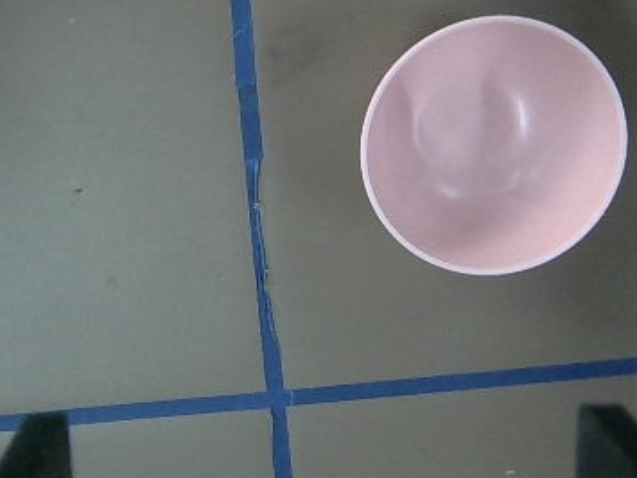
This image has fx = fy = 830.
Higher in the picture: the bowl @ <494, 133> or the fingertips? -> The bowl @ <494, 133> is higher in the picture.
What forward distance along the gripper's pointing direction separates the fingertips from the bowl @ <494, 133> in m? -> Still 0.263 m.
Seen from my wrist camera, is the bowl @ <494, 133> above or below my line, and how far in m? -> 0.028 m up in the wrist view.
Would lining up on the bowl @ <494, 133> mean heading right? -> yes
